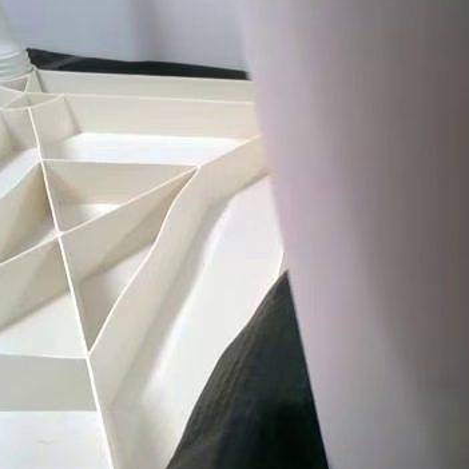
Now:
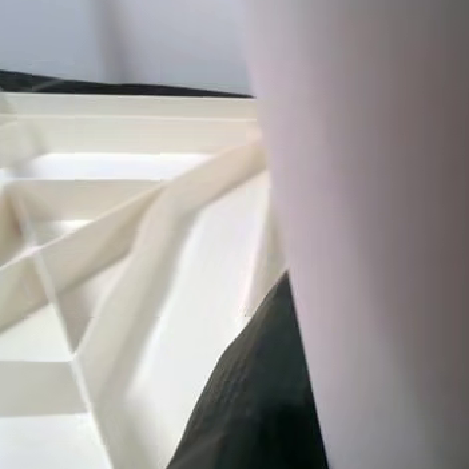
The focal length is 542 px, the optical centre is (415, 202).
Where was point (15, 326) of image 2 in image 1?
[33, 315]
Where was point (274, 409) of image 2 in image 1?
on the gripper
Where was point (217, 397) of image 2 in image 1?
on the gripper
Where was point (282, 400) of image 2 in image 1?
on the gripper
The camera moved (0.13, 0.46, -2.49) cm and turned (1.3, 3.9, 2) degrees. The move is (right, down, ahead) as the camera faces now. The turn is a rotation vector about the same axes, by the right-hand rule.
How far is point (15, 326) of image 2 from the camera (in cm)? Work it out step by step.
Same point in image 1: (33, 315)
Lens distortion: small
With the camera's turn undone = (33, 315) rotated by (-1.3, -3.9, -2) degrees = (-23, 349)
Parallax in x = -23 - 15 = -38 px
Pixels from centre = -23 - 415 = -438 px
Depth = (focal length * move right - pixels from centre * move ahead) / parallax = (542 * 0.13 - (-438) * (-2.49)) / (-38) = (70.46 - 1090.62) / (-38) = -1020.16 / (-38) = 26.8 cm
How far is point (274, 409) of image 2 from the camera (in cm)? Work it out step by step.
Same point in image 1: it moves with the camera, so can't triangulate
Depth by eye ≈ 6.3 cm
